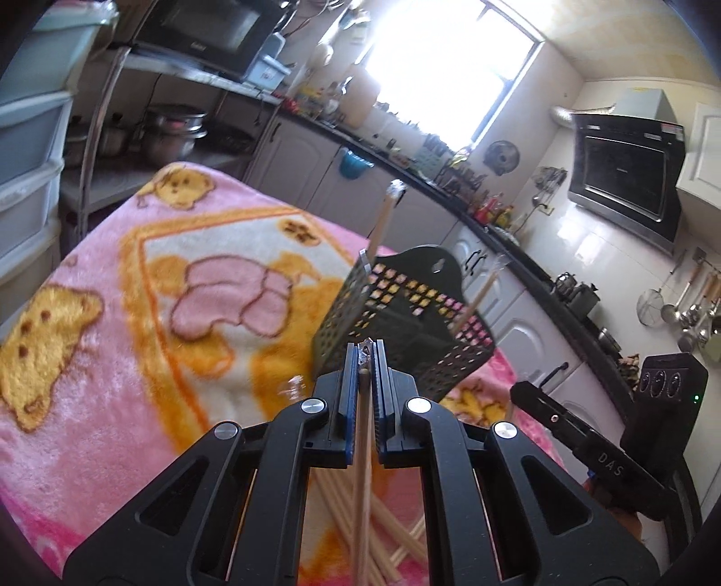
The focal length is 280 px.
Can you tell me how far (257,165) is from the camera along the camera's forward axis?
4.709ft

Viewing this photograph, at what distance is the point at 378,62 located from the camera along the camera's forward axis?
162.9 cm

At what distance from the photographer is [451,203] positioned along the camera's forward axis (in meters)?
1.575

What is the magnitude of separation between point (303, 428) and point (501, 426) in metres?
0.057

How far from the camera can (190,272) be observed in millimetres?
282

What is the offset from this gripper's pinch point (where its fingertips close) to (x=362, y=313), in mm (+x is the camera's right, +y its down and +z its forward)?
(3, -14, 99)

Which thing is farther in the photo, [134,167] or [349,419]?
[134,167]

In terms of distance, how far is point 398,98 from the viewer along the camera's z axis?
1769 mm

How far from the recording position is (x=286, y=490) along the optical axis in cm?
4.8

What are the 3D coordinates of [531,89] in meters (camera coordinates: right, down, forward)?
(1.440, -1.657, 1.544)

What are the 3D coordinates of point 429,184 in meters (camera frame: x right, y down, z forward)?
(0.437, -0.650, 1.627)

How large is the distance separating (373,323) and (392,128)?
2.006m

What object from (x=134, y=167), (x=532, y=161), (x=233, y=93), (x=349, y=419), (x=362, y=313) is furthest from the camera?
(x=532, y=161)

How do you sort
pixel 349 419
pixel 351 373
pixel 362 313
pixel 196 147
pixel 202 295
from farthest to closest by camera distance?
1. pixel 196 147
2. pixel 202 295
3. pixel 362 313
4. pixel 351 373
5. pixel 349 419

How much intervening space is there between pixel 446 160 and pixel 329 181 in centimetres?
100.2

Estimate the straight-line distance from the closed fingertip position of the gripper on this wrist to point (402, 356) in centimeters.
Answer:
15.2

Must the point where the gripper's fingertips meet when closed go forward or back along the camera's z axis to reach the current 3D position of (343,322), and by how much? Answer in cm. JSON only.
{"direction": "forward", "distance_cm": 12.5}

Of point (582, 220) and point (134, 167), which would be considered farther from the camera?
point (582, 220)

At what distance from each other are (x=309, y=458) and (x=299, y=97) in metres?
2.114

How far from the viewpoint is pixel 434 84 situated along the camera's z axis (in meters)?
1.705

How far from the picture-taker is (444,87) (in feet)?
5.605

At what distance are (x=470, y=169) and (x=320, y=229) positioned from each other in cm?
175.5

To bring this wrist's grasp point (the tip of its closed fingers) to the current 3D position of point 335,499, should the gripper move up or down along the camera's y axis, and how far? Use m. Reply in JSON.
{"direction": "down", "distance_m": 0.134}

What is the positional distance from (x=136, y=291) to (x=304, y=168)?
1410mm

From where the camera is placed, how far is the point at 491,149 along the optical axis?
5.927 ft

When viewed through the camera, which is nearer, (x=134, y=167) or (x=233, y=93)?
(x=134, y=167)

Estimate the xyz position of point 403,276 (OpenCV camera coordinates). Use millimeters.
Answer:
(48, -12, 303)
